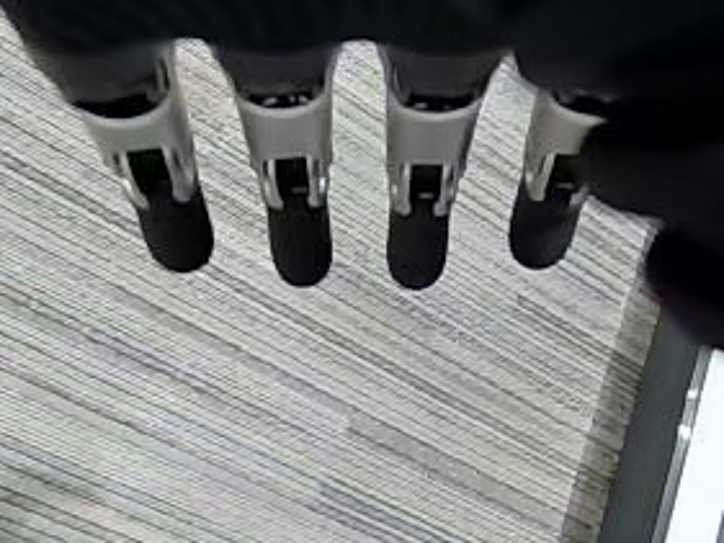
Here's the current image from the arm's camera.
### Compute the depth of pixel column 50, row 19 in camera coordinates. Use centimetres. Format: JSON
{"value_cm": 8.7}

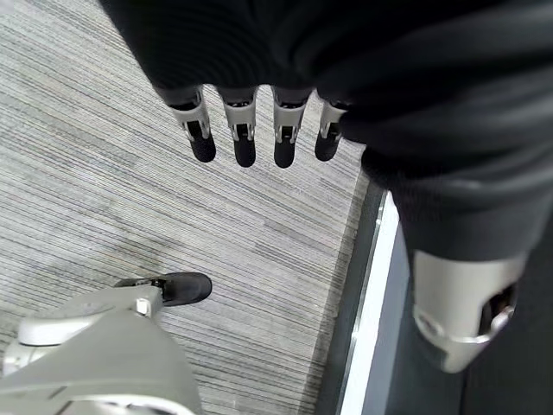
### Compute the depth of pixel column 170, row 36 in camera coordinates. Use centimetres. Format: JSON
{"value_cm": 8.1}

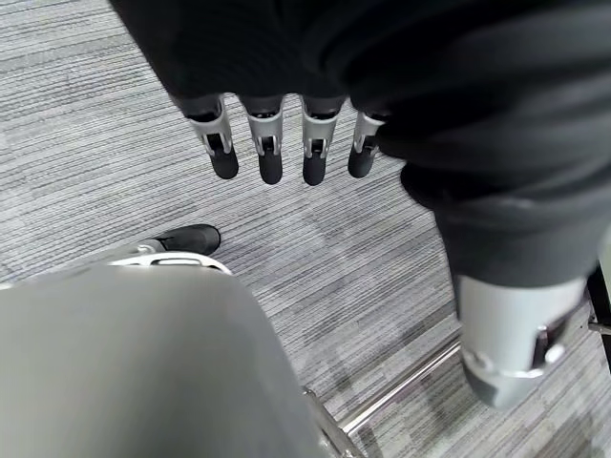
### Compute the depth of pixel column 227, row 439 in camera coordinates. Use centimetres. Format: JSON
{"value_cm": 7.8}

